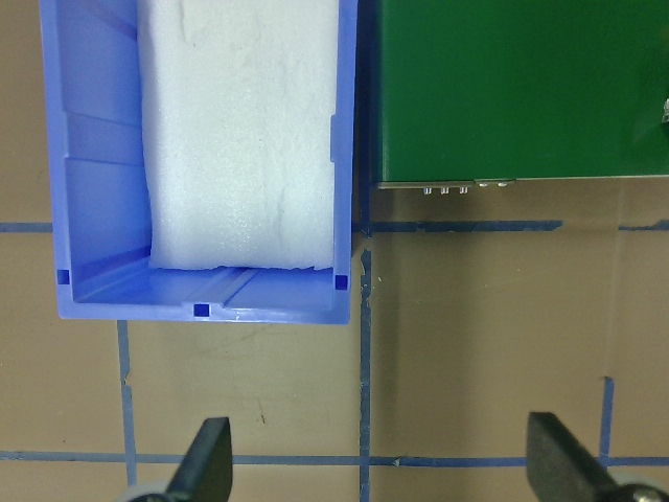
To be level with the blue bin seen at [106, 279], the gripper must still advance 21 centimeters.
The lateral and vertical move bringing the gripper in line with the blue bin seen at [106, 279] is 19 centimeters to the left and 1 centimeter up.
